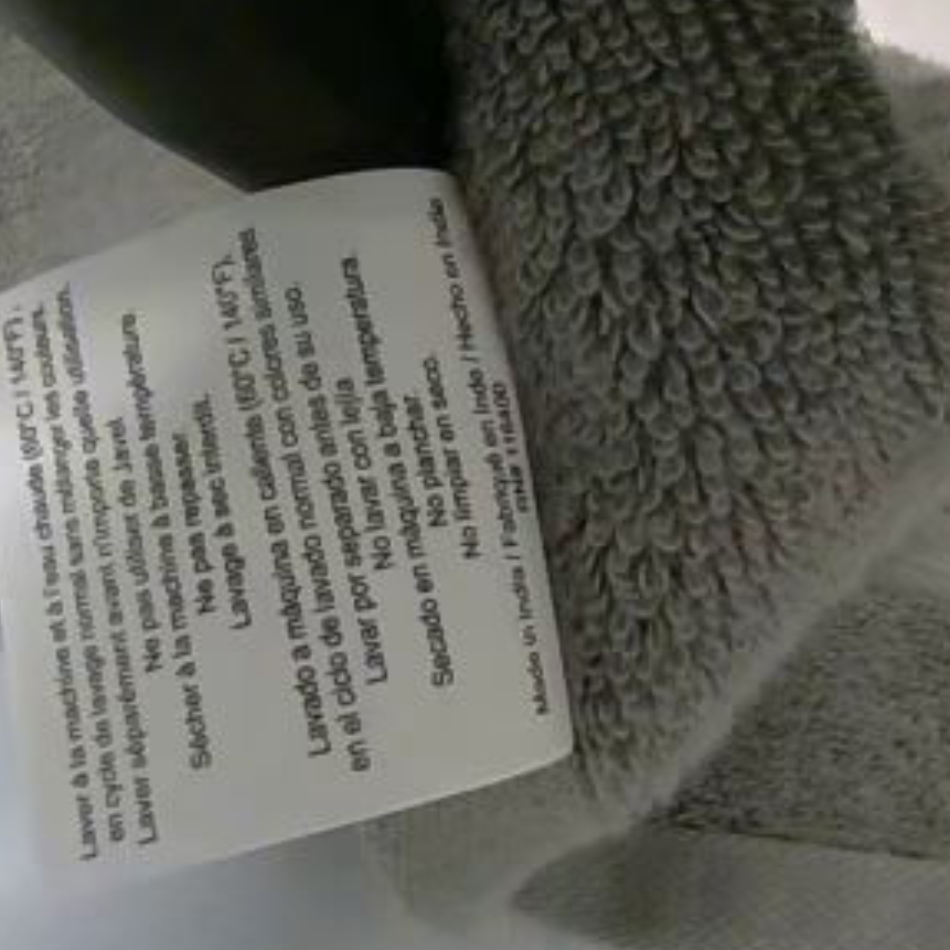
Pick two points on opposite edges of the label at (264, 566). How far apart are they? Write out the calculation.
Physical span: about 4.8 cm
Edges: (195, 215), (317, 828)
Span in pixels = sqrt((317 - 195)^2 + (828 - 215)^2) = 625 px
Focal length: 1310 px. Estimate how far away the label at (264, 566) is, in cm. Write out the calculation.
Distance = focal length * physical span / span in pixels = 1310 * 4.8 / 625 = 10.1 cm
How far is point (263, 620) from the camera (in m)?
0.098
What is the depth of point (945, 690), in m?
0.213
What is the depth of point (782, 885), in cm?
18.0
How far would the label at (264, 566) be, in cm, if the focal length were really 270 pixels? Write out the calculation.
Distance = focal length * physical span / span in pixels = 270 * 4.8 / 625 = 2.1 cm
